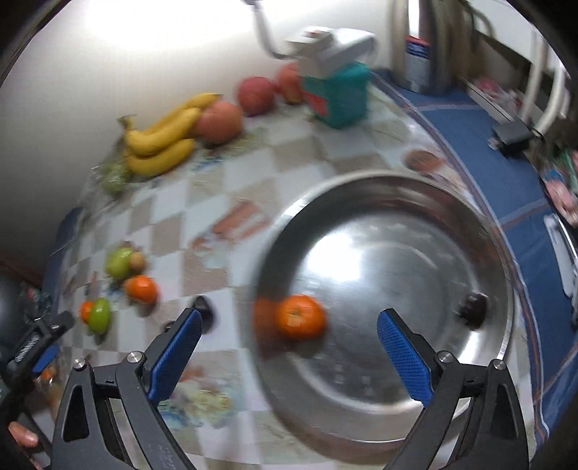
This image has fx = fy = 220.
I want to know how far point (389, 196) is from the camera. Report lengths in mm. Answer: ~198mm
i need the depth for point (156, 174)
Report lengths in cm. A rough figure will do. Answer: ~34cm
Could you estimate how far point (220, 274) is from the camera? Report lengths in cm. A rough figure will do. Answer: ~23cm
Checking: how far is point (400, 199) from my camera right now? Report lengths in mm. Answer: ~195mm
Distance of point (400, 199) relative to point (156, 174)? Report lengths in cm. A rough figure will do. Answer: ~39cm
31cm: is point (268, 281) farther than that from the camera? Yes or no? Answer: No
